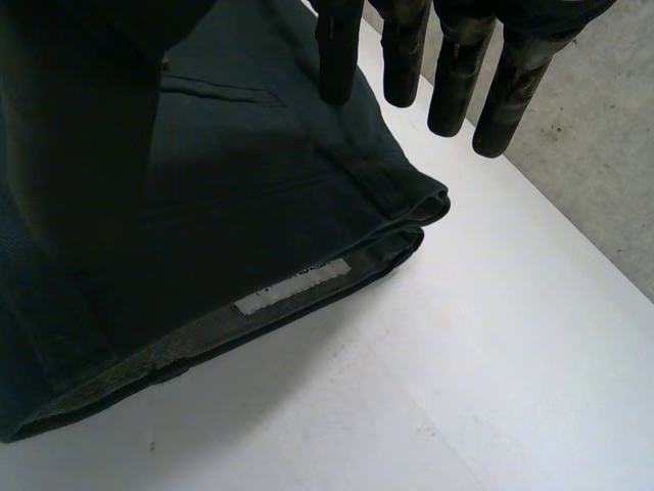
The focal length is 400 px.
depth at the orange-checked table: orange-checked table not visible
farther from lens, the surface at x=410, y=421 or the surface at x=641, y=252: the surface at x=641, y=252
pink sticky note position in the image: pink sticky note not found
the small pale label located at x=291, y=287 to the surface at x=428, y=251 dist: 12.8 centimetres
